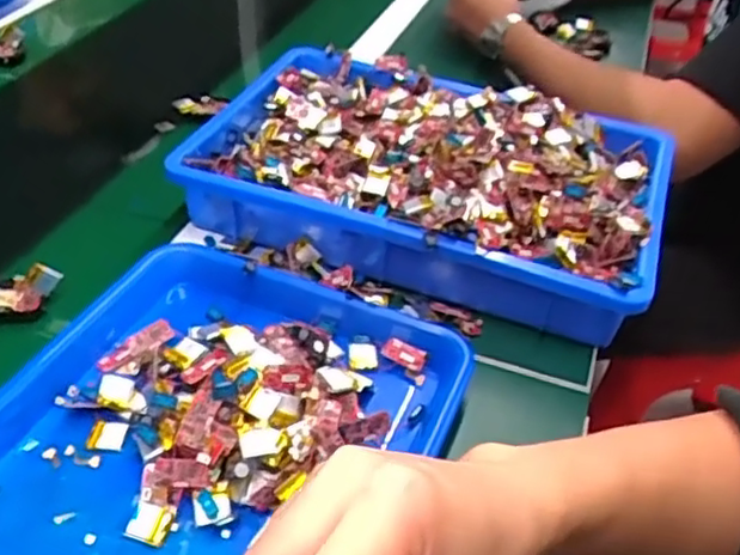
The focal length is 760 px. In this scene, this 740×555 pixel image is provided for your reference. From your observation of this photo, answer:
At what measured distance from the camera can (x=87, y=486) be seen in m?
0.428

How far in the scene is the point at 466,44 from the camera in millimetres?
854

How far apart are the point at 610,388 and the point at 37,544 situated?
2.652 ft

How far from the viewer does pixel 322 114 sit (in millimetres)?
660

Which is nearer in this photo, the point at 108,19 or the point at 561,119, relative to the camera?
the point at 561,119

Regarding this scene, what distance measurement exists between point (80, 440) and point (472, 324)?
0.272 m

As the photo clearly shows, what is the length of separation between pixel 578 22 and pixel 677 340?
0.404 meters

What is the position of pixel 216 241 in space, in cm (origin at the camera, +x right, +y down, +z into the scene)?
(-12.2, -2.9, 60.1)

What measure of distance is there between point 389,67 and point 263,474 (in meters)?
0.427

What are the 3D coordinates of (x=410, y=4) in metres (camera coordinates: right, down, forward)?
(0.060, -0.403, 1.116)

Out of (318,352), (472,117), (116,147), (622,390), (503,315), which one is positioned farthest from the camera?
(116,147)

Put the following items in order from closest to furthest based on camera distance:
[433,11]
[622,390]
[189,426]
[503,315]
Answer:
[189,426]
[503,315]
[433,11]
[622,390]

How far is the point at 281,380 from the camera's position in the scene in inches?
17.37

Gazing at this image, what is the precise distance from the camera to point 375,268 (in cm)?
56.7

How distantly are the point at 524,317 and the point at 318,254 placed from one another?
16.0 cm

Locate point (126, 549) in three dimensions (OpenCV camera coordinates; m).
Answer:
(-0.128, 0.143, 0.398)

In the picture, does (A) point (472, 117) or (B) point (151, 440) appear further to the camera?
(A) point (472, 117)

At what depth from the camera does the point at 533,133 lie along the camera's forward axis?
0.596 meters

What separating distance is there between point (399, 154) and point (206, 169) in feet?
0.497

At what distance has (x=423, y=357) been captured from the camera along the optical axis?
504 millimetres

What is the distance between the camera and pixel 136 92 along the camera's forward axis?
47.95 inches

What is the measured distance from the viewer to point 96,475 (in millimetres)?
434

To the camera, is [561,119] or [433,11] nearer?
[561,119]
